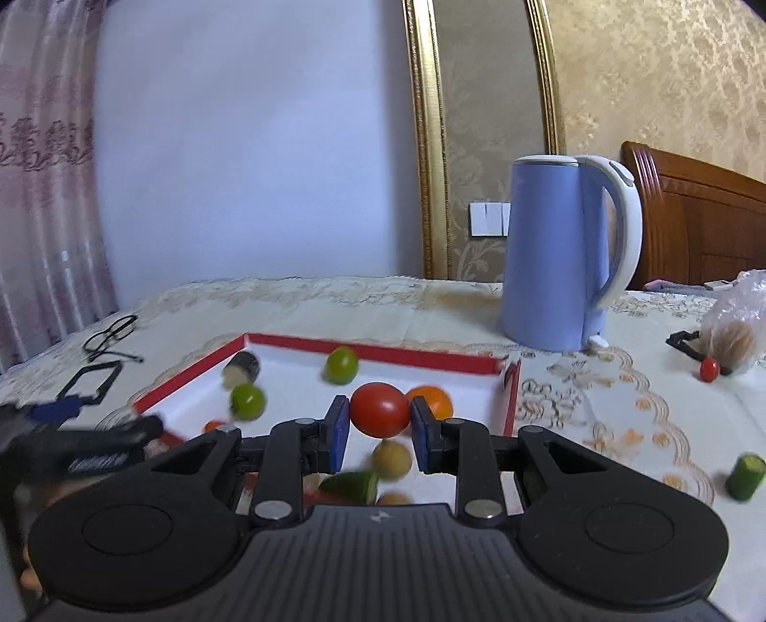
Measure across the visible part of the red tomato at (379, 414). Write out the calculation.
Physical span ≈ 2.1 cm
Opposite edges: (379, 382), (379, 438)
Span in the image = 438 − 382 = 56 px
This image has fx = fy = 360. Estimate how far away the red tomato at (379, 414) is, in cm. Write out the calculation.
Distance from the camera = focal length × physical span / span in the image = 360 × 2.1 / 56 = 13.5 cm
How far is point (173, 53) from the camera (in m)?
0.846
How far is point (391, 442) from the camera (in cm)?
24.2
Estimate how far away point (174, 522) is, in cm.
4.7
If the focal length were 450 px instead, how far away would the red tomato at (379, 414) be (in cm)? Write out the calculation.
Distance from the camera = focal length × physical span / span in the image = 450 × 2.1 / 56 = 16.9 cm
